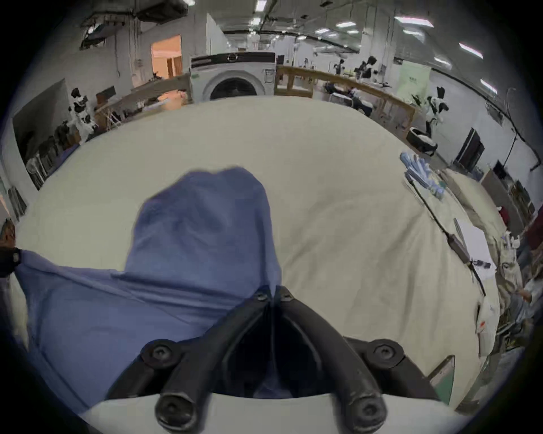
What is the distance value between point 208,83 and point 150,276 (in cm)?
122.2

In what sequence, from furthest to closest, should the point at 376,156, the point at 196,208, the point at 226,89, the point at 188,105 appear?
the point at 226,89 > the point at 188,105 > the point at 376,156 > the point at 196,208

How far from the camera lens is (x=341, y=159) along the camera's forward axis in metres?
0.274

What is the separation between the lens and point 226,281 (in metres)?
0.172

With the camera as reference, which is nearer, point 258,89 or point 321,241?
point 321,241

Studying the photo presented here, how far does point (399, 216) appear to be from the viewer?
0.191 meters

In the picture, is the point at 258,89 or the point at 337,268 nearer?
the point at 337,268

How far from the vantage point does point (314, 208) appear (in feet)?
0.622

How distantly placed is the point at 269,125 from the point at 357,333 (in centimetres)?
42.7

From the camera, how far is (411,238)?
0.168m

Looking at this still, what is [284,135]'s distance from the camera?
32.0 cm

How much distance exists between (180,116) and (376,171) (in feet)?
2.040

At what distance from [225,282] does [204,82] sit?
124.6cm

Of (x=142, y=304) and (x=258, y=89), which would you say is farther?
(x=258, y=89)

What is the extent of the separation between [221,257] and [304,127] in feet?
1.193

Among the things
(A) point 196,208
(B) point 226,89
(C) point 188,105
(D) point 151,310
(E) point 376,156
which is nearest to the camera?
(D) point 151,310

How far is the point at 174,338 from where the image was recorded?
5.00 inches

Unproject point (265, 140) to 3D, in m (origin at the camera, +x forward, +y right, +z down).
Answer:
(0.297, -0.012, -0.152)

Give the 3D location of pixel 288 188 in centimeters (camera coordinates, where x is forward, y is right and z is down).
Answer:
(20.9, 2.2, -3.7)

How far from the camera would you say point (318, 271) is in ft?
0.464

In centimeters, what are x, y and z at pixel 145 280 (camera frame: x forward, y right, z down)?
(15.8, -16.5, 8.3)

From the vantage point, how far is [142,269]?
0.538ft

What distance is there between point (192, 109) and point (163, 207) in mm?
512
